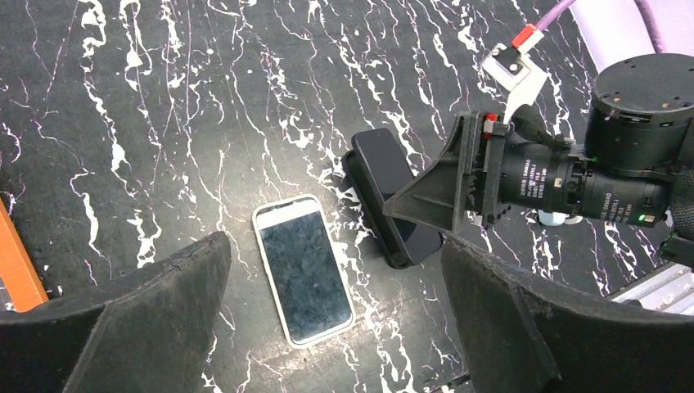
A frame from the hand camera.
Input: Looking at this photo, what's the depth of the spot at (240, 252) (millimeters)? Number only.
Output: 368
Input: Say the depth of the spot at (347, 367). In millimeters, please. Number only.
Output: 374
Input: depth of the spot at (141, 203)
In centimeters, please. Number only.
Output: 35.1
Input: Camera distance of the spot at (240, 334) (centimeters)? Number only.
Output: 35.2
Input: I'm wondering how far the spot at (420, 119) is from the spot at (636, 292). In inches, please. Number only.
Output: 16.1
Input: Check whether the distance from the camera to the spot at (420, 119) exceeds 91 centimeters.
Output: no
